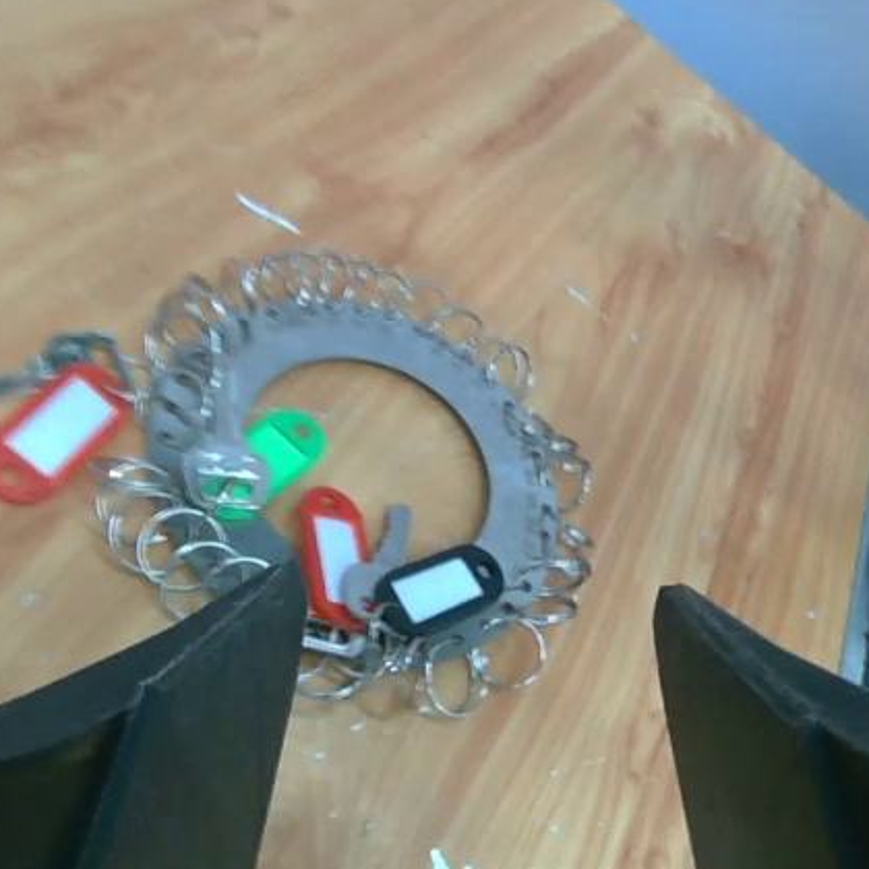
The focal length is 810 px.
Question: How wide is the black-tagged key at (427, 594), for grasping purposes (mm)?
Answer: 22

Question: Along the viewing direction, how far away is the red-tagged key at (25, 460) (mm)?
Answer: 218

